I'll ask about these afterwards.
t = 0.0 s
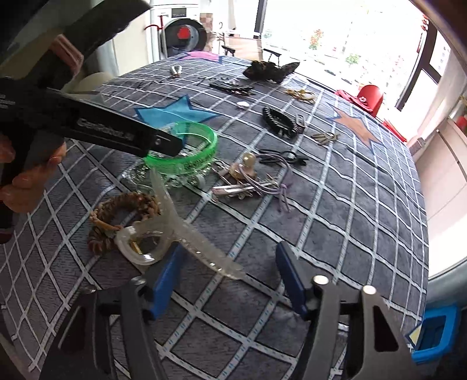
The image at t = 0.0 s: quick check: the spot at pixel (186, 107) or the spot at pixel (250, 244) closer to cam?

spot at pixel (250, 244)

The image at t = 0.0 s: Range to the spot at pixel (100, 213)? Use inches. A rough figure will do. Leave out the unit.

5

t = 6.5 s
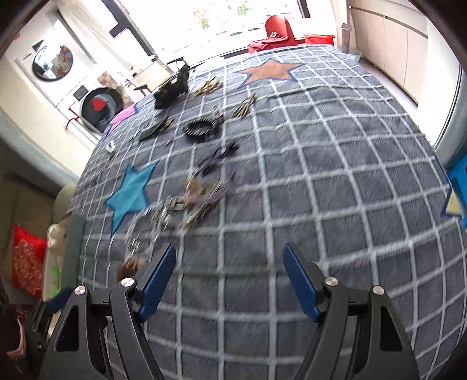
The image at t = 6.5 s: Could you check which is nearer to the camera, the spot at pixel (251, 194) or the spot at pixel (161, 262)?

spot at pixel (161, 262)

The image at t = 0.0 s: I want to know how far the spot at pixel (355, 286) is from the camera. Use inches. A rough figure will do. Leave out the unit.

4

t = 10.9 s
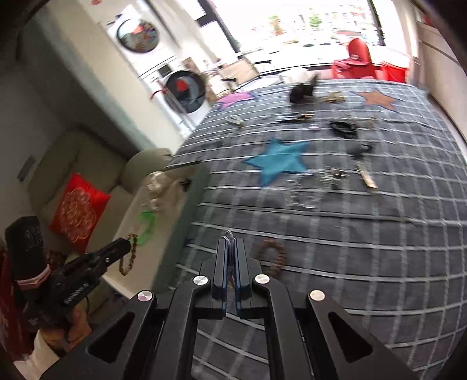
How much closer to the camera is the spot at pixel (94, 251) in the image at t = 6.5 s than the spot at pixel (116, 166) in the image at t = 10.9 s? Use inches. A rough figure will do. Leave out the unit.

31

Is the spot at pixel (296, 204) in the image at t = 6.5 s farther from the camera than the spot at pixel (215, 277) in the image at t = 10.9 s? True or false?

true

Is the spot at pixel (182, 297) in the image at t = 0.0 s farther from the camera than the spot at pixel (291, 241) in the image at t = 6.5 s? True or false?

false

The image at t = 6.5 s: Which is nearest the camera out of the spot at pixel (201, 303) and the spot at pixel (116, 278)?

spot at pixel (201, 303)

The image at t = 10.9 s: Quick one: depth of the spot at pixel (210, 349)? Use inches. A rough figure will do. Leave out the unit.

7

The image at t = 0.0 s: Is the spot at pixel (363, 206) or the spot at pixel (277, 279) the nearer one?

spot at pixel (277, 279)

